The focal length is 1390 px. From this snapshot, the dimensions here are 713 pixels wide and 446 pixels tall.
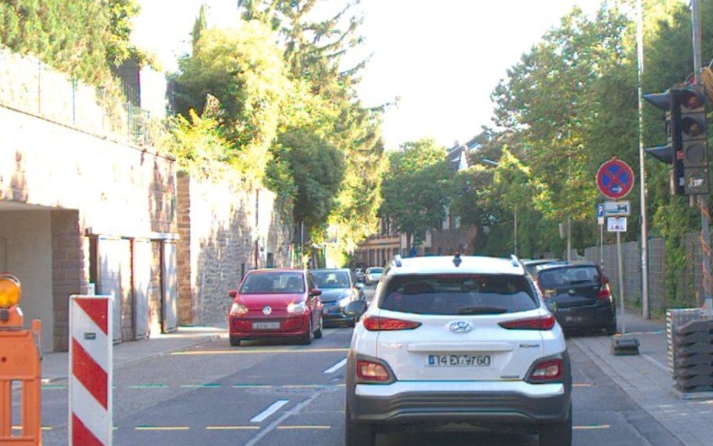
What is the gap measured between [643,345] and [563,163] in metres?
47.6

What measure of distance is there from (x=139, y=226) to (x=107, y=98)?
4576mm

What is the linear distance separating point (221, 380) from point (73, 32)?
11.8m

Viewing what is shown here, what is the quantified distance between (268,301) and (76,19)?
6893 millimetres

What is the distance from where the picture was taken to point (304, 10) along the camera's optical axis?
77834 millimetres

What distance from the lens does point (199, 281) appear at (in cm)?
3563

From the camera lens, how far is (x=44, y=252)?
2572 cm

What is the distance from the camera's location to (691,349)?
14.7m

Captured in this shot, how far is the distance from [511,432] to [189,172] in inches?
991

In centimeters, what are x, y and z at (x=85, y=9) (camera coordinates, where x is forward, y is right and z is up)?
(2931, -563, 422)

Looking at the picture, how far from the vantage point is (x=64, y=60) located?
1115 inches

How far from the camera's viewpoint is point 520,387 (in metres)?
10.2

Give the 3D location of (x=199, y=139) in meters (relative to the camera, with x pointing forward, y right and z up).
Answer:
(36.71, -4.10, 2.06)

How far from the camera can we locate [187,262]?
35.1 m

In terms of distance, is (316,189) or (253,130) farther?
(316,189)

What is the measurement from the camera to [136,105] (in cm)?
3563

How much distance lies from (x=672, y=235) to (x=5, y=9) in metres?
15.1

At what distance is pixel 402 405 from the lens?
1027cm

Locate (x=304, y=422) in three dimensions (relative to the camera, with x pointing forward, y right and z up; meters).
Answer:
(13.80, -0.52, -1.88)
